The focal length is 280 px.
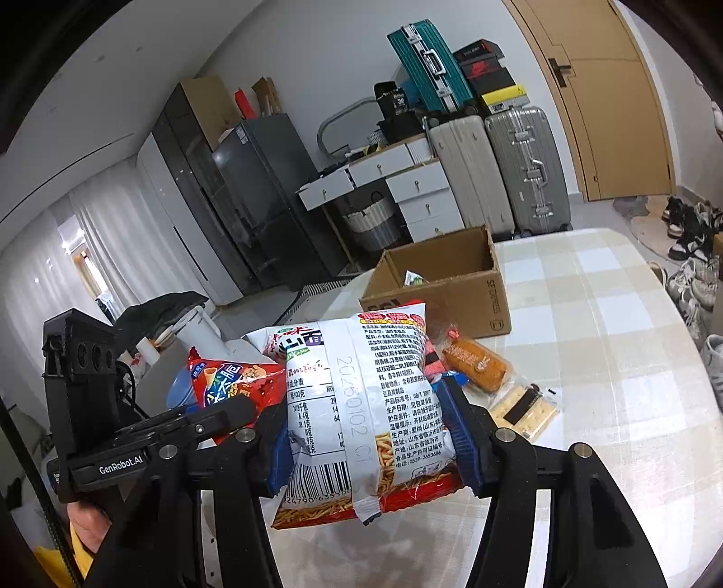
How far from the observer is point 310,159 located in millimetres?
2153

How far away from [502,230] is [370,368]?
5.742ft

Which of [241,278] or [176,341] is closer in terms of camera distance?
[176,341]

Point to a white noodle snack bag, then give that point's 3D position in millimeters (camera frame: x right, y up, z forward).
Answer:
(366,398), at (-3, -28, 89)

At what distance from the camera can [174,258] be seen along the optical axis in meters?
2.899

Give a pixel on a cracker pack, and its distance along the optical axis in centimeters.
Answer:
(524, 407), 26.4 centimeters

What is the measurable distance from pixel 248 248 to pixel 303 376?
288.7 centimetres

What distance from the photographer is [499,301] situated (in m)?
0.355

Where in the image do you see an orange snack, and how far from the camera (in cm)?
(475,362), 32.7 cm

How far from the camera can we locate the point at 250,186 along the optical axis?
2.030 m

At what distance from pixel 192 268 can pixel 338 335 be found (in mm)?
3899

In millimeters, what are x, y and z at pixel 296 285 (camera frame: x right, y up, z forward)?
(-750, 279, 2594)

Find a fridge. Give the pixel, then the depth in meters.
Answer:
[267,199], 2.058 meters

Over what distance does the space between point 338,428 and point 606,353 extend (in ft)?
1.180

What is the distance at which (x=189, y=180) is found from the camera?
2.270 metres

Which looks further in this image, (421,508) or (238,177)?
(238,177)

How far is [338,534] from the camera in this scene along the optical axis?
0.762ft

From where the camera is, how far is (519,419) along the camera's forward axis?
0.257 metres

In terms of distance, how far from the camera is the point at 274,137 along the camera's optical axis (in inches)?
73.26

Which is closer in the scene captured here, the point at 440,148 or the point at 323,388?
the point at 323,388

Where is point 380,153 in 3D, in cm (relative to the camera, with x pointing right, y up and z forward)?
(3.7, 99.6, 151.5)
